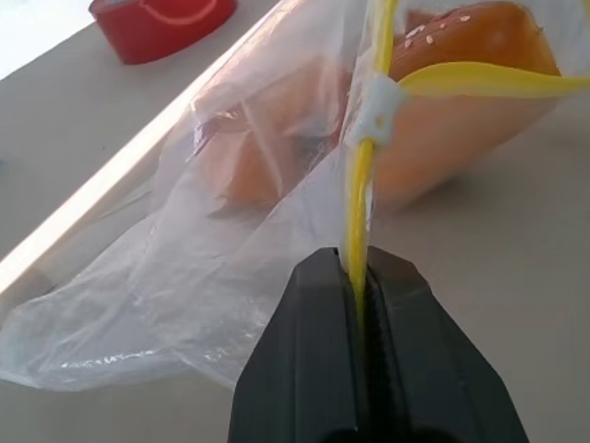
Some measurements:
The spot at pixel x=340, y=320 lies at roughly 71 millimeters from the camera.
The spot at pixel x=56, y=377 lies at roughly 187 millimeters from the camera.
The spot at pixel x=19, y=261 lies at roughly 267 millimeters from the camera.
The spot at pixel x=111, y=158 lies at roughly 316 millimeters from the camera.
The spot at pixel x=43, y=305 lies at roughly 224 millimeters from the camera.
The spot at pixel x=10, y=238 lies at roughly 289 millimeters from the camera.
